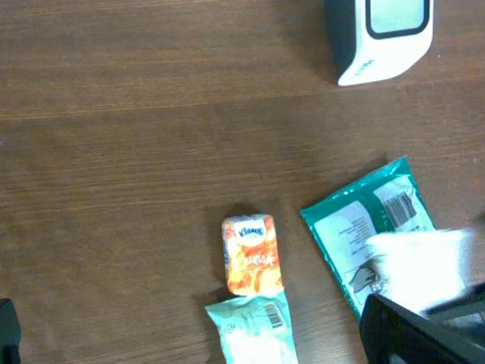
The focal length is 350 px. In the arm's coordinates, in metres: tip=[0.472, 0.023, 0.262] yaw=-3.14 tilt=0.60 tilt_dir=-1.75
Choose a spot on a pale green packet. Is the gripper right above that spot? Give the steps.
Pale green packet: at (251, 319)
Going straight down, the gripper lands at: (159, 259)
Offset right in the image ≈ 0.090 m
Offset up in the image ≈ -0.055 m
Image right, in the arm's axes = (cos(yaw), sin(yaw)) = (cos(-3.14), sin(-3.14)) = (-1.000, -0.002)
Image up, in the arm's axes = (-sin(yaw), cos(yaw)) = (0.002, -1.000)
Move = offset right · image right + offset up · image up = 0.090 · (-1.000, -0.002) + (-0.055) · (0.002, -1.000) = (-0.090, 0.055) m
New position = tip + move = (0.472, 0.023) + (-0.090, 0.055) = (0.382, 0.078) m
Length of the move = √((-0.090)² + 0.055²) = 0.105 m
Lined up (within 0.02 m)? 0.105 ≥ 0.02, so no
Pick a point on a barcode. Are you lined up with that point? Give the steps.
Barcode: at (399, 205)
Going straight down, the gripper lands at: (159, 259)
Offset right in the image ≈ 0.264 m
Offset up in the image ≈ 0.062 m
Image right, in the arm's axes = (cos(yaw), sin(yaw)) = (cos(-3.14), sin(-3.14)) = (-1.000, -0.002)
Image up, in the arm's axes = (-sin(yaw), cos(yaw)) = (0.002, -1.000)
Move = offset right · image right + offset up · image up = 0.264 · (-1.000, -0.002) + 0.062 · (0.002, -1.000) = (-0.264, -0.063) m
New position = tip + move = (0.472, 0.023) + (-0.264, -0.063) = (0.208, -0.040) m
Length of the move = √((-0.264)² + (-0.063)²) = 0.271 m
Lined up (within 0.02 m)? 0.271 ≥ 0.02, so no
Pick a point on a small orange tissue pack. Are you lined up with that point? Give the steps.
Small orange tissue pack: at (249, 234)
Going straight down, the gripper lands at: (159, 259)
Offset right in the image ≈ 0.088 m
Offset up in the image ≈ 0.027 m
Image right, in the arm's axes = (cos(yaw), sin(yaw)) = (cos(-3.14), sin(-3.14)) = (-1.000, -0.002)
Image up, in the arm's axes = (-sin(yaw), cos(yaw)) = (0.002, -1.000)
Move = offset right · image right + offset up · image up = 0.088 · (-1.000, -0.002) + 0.027 · (0.002, -1.000) = (-0.088, -0.027) m
New position = tip + move = (0.472, 0.023) + (-0.088, -0.027) = (0.384, -0.004) m
Length of the move = √((-0.088)² + (-0.027)²) = 0.092 m
Lined up (within 0.02 m)? 0.092 ≥ 0.02, so no
